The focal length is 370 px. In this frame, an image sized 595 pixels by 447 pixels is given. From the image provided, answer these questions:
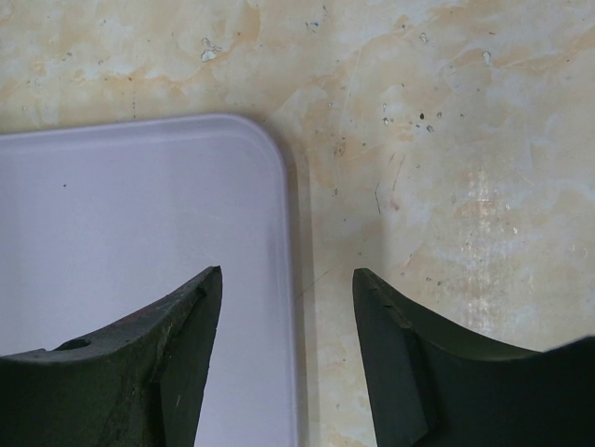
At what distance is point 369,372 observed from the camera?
121 millimetres

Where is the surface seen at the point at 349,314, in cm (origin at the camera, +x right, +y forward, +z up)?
(2.8, 19.3, -4.8)

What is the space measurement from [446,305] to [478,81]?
0.353 feet

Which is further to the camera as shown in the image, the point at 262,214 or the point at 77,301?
the point at 77,301

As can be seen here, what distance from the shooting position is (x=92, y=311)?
0.23 meters

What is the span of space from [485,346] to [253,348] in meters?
0.15

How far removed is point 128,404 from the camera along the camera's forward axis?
6.5cm

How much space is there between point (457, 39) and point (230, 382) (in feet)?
0.70

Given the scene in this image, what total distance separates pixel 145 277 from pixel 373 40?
18.0cm

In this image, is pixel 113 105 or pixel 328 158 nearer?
pixel 328 158

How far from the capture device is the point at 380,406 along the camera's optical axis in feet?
0.35

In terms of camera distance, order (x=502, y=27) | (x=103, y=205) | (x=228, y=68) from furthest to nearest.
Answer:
(x=103, y=205) > (x=228, y=68) > (x=502, y=27)

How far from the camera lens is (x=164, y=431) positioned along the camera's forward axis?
8.3 centimetres

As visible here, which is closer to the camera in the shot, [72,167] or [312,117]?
[312,117]

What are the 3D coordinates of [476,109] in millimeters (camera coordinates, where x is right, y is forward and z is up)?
(84, 170, 53)

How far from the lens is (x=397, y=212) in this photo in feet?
0.60

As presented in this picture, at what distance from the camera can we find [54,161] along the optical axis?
222mm

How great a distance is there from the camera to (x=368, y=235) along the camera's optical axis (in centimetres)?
18.7

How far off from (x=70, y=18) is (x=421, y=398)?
0.26 m

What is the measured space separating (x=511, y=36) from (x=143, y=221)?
0.21 m

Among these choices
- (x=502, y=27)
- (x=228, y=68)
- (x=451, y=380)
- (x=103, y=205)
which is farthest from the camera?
(x=103, y=205)

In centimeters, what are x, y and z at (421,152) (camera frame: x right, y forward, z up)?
(6.0, 17.7, 3.4)

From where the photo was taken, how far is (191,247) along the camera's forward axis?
0.21 metres
